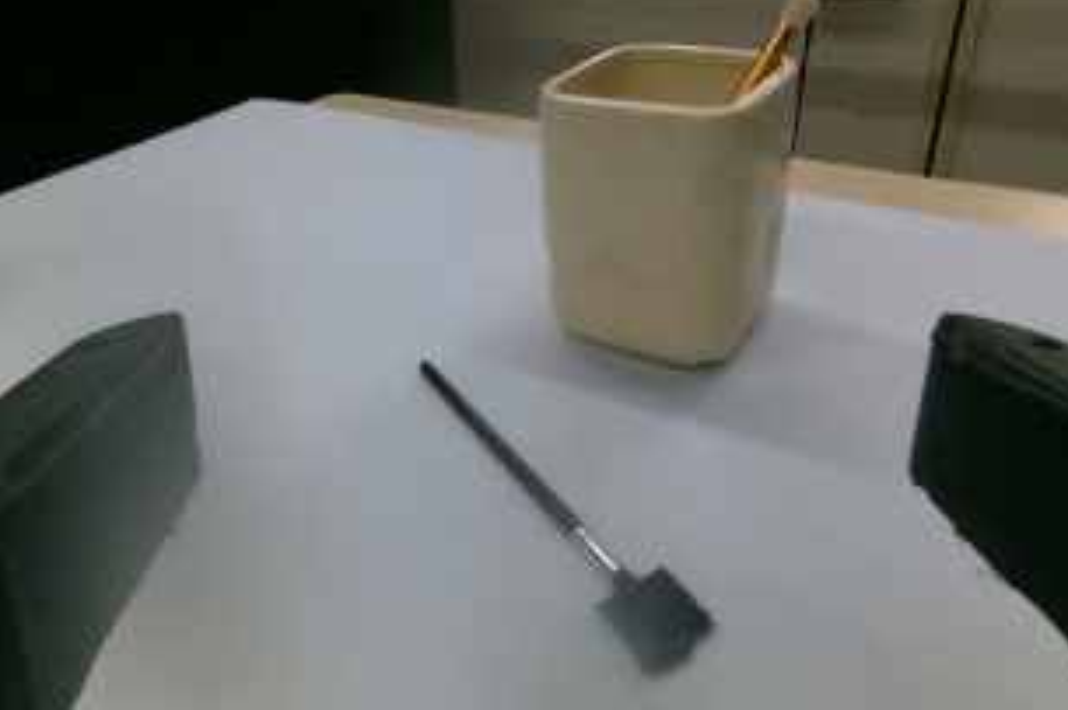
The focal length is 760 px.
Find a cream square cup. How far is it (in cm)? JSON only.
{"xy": [663, 159], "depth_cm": 26.1}
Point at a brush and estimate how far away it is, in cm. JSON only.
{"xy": [653, 613], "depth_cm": 21.2}
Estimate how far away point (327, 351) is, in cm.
34.6
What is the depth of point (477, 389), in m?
0.313
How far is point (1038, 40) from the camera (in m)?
1.219
